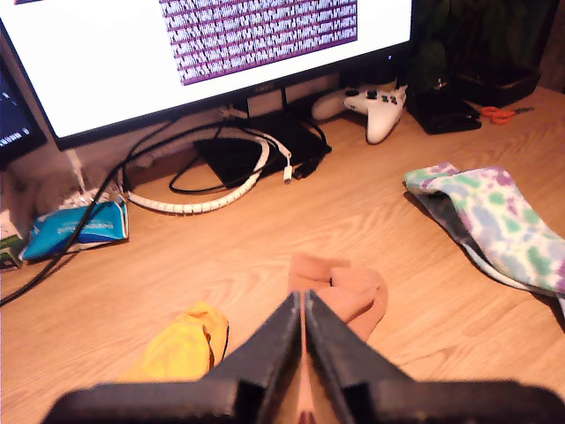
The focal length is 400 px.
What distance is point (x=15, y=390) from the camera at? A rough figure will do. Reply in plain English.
In this image, the depth of point (x=15, y=390) is roughly 36 centimetres.
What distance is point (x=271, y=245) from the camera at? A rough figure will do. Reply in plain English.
In this image, the depth of point (x=271, y=245) is roughly 48 centimetres.
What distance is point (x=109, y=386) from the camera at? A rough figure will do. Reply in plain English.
In this image, the depth of point (x=109, y=386) is roughly 6 centimetres.
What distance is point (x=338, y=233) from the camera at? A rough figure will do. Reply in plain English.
In this image, the depth of point (x=338, y=233) is roughly 49 centimetres.
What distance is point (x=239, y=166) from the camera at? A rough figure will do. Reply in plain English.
In this image, the depth of point (x=239, y=166) is roughly 60 centimetres.
